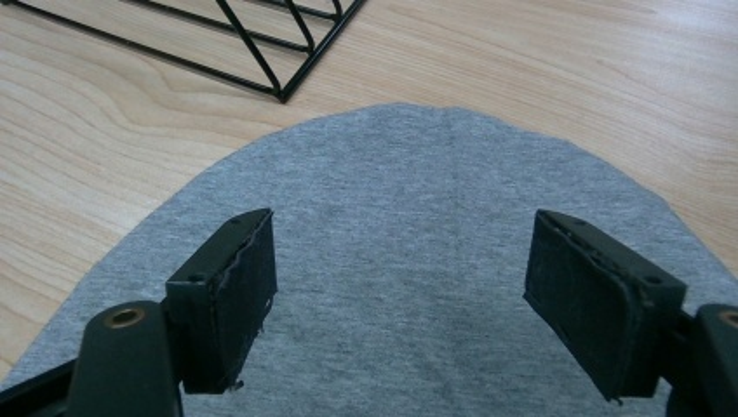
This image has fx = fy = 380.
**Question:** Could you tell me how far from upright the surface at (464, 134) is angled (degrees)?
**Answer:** 83 degrees

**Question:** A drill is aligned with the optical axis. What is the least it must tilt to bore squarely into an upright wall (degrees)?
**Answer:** 61 degrees

